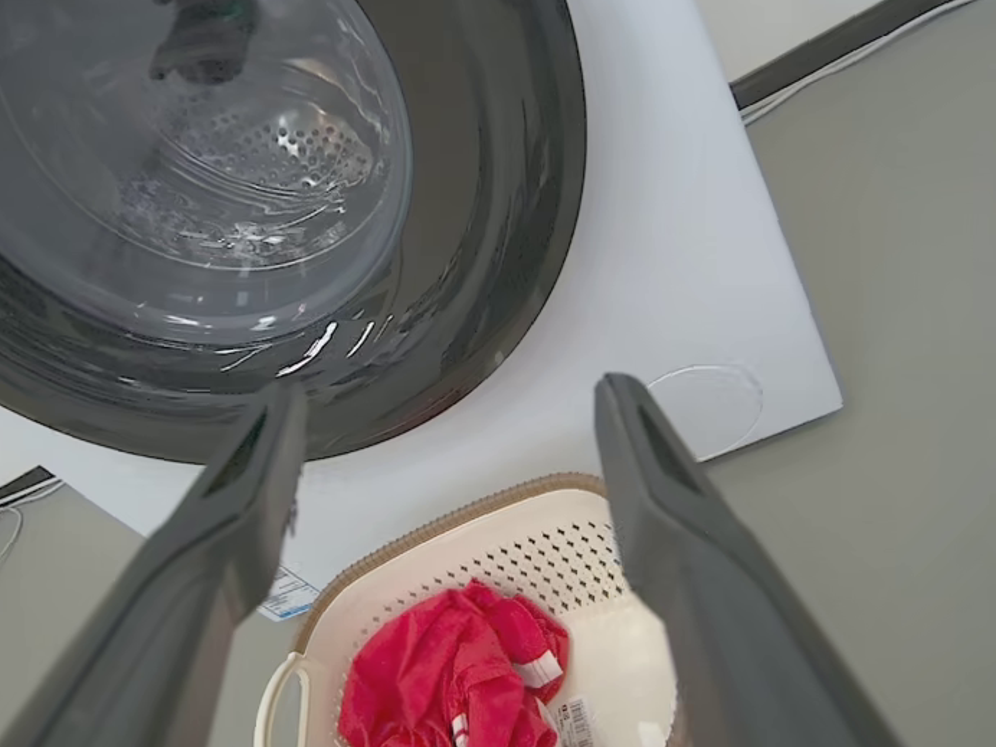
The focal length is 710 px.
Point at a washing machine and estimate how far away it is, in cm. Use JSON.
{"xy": [143, 85], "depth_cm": 43.2}
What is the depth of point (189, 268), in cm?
49.7
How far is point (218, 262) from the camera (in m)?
0.496
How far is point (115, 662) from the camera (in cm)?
6.1
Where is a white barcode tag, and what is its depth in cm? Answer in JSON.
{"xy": [572, 714], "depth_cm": 50.1}
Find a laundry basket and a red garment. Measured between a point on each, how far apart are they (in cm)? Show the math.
Laundry basket: at (527, 541), depth: about 52.3 cm
Red garment: at (436, 693), depth: about 48.9 cm
Gap across the image: about 11.4 cm
Depth gap = 52.3 - 48.9 = 3.4 cm
Total distance = sqrt(gap across the image^2 + depth gap^2) = sqrt(11.4^2 + 3.4^2) = 11.9 cm
